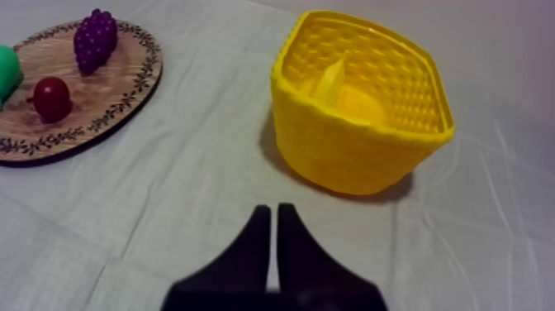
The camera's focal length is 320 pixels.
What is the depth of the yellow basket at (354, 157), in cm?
28.0
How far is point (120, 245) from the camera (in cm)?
24.1
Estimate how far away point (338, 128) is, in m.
0.250
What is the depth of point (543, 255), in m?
0.336
